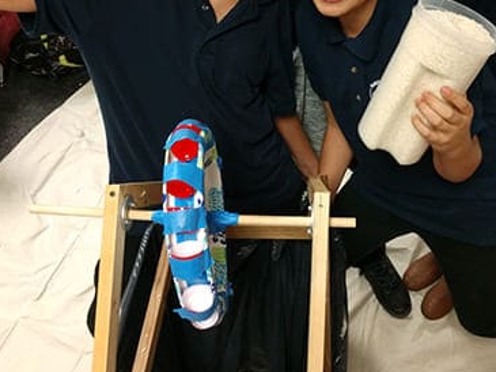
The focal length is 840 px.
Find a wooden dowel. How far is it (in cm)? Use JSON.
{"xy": [241, 223], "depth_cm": 109.7}
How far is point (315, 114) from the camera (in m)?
1.491
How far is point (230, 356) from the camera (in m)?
1.385
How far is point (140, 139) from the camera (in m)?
1.308
